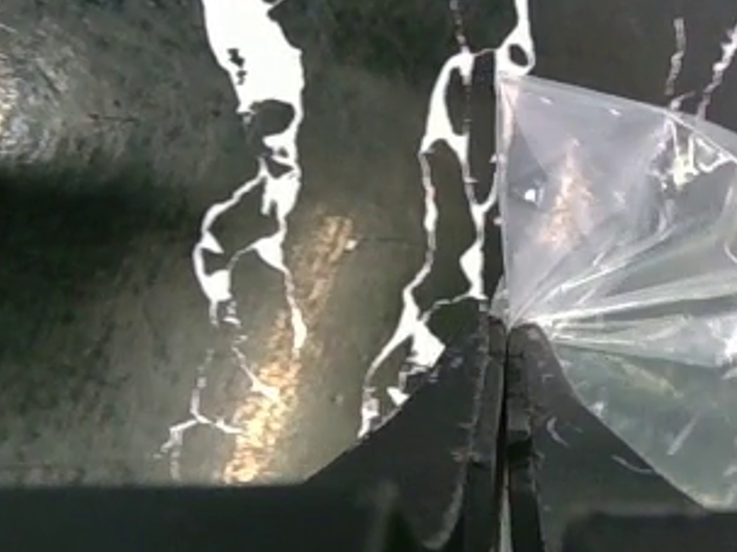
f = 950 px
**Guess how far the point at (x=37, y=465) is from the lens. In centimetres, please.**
17.2

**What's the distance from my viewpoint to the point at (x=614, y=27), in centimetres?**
22.2

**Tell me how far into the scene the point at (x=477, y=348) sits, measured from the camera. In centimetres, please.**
13.0

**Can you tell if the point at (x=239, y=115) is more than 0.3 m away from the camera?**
No.

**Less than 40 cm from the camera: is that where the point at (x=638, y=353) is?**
Yes.

